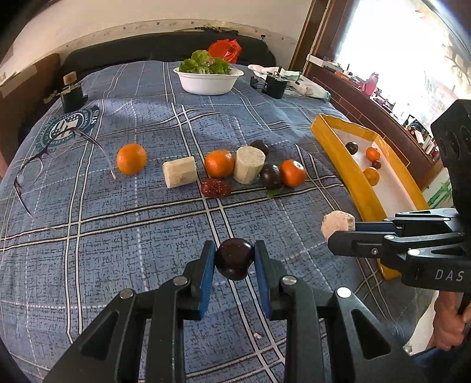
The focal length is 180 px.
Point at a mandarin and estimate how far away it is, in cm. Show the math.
Pixel: (220, 162)
Endpoints: (204, 163), (234, 163)
Size in pixels = 234 - 204 = 30 px
Real size ≈ 3.3 cm
Depth = focal length * real size / size in pixels = 180 * 3.3 / 30 = 19.8 cm
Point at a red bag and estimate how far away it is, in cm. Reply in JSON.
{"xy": [226, 49], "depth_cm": 79.8}
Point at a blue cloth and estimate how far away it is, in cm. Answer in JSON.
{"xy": [126, 232], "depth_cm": 14.8}
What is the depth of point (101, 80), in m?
0.337
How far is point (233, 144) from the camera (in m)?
0.254
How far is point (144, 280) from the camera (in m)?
0.126
